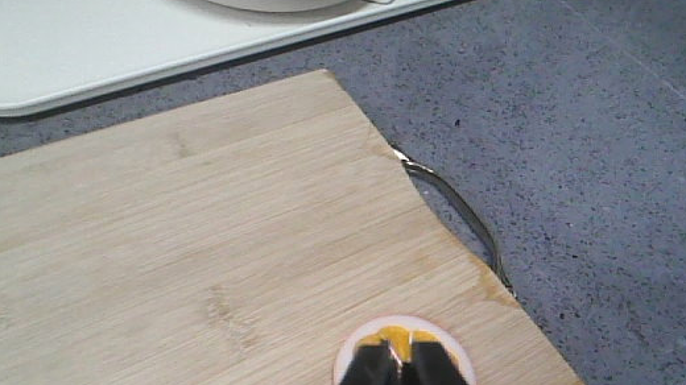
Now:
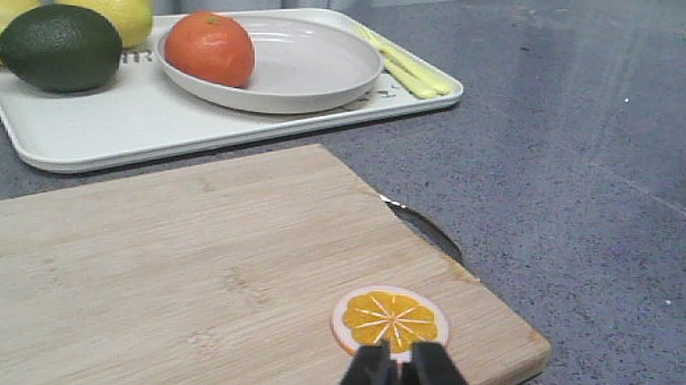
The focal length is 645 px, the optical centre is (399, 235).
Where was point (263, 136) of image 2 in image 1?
[256, 50]
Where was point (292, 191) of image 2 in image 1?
[289, 154]
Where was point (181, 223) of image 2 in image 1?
[150, 212]
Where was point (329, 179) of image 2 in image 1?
[335, 132]
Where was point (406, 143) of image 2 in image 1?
[435, 53]
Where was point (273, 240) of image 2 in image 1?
[265, 238]
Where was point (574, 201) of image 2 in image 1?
[637, 147]
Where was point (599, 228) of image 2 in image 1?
[665, 193]
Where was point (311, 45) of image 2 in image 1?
out of view
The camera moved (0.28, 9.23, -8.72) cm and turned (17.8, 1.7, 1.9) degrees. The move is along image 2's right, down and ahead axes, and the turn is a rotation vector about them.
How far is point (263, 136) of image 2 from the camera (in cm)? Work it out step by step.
Match in image 1: (256, 50)
Lens distortion: small
With the camera's turn undone = (256, 50) rotated by (-17.8, -1.7, -1.9) degrees = (239, 260)
Parallax in y = 260 - 136 = 124 px
Pixels from centre = 260 - 235 = 25 px
Depth = (focal length * move down - pixels from centre * move ahead) / parallax = (645 * 9.23 - 25 * (-8.72)) / 124 = (5953.35 - (-218)) / 124 = 6171.35 / 124 = 49.8 cm
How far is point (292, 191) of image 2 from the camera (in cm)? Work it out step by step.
Match in image 1: (289, 154)
Lens distortion: small
With the camera's turn undone = (289, 154) rotated by (-17.8, -1.7, -1.9) degrees = (268, 360)
Parallax in y = 360 - 191 = 169 px
Pixels from centre = 360 - 235 = 125 px
Depth = (focal length * move down - pixels from centre * move ahead) / parallax = (645 * 9.23 - 125 * (-8.72)) / 169 = (5953.35 - (-1090)) / 169 = 7043.35 / 169 = 41.7 cm
